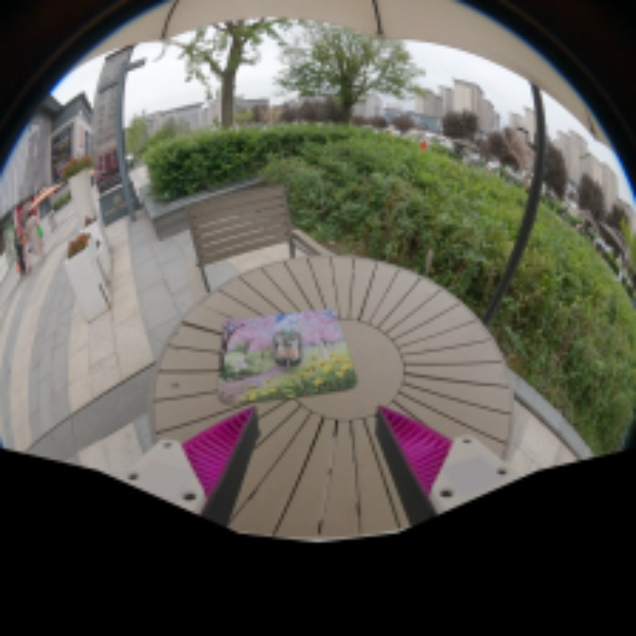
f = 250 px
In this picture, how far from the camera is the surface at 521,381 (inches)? about 50.5 inches
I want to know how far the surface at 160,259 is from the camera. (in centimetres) about 225.9 centimetres
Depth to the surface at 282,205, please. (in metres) about 1.161 metres
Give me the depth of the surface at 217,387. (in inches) about 17.5 inches
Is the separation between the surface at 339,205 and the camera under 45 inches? no
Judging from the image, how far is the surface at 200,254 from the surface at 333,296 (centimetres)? about 74.5 centimetres
